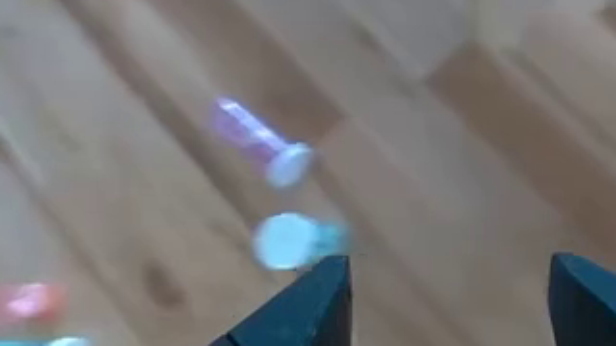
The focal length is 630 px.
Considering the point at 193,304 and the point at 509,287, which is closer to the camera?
the point at 509,287

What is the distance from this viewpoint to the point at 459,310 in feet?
1.088

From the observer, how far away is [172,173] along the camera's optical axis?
1.325 ft

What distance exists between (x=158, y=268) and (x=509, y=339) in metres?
0.213

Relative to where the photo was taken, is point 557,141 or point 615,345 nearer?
point 615,345

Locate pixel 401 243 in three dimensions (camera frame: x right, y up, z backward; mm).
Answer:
(53, -39, -348)

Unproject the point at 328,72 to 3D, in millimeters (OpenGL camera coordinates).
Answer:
(13, 60, -377)

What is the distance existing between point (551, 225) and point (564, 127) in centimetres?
5.4

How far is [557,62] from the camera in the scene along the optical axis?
0.330 meters

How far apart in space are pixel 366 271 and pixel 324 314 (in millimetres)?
277

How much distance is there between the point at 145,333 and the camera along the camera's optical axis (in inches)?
15.58

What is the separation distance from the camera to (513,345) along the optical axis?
0.320m

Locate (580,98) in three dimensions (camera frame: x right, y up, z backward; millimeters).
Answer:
(149, 41, -324)

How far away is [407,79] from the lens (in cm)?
35.9

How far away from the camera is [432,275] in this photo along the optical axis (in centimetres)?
33.9

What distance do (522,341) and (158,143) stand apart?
0.818 feet

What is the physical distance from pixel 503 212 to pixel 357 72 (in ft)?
0.390

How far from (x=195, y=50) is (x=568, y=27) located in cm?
22.9

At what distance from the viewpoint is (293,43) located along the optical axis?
0.387 meters

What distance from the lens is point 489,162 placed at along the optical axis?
336 millimetres

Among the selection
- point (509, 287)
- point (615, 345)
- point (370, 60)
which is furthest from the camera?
point (370, 60)

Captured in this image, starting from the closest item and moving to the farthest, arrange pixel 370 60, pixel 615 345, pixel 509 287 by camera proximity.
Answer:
pixel 615 345 < pixel 509 287 < pixel 370 60

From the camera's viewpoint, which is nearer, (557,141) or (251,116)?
(557,141)
